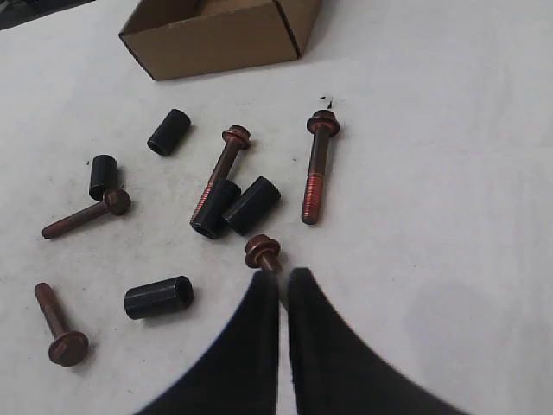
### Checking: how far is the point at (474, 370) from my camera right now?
About 16.7 centimeters

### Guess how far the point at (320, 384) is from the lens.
About 8.0 centimeters

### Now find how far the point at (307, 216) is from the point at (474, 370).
About 10.5 centimeters

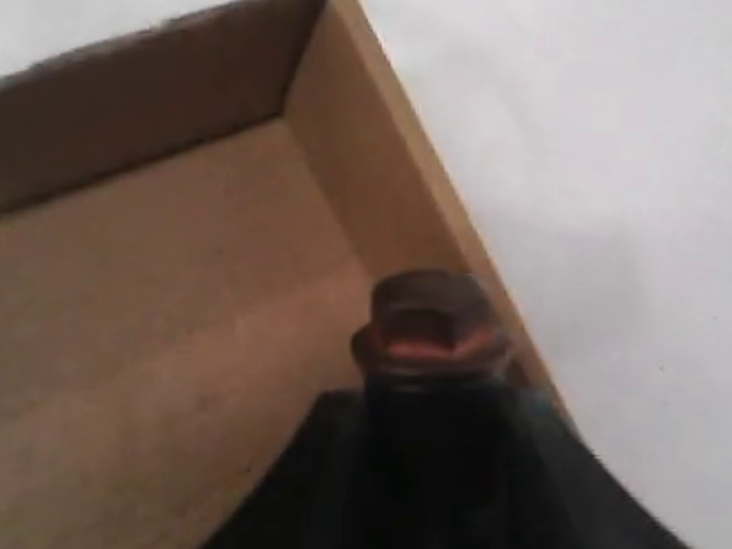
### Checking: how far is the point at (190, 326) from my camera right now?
About 19.3 centimeters

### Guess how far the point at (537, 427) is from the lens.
About 10.1 centimeters

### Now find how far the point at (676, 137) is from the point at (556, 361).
About 7.3 centimeters

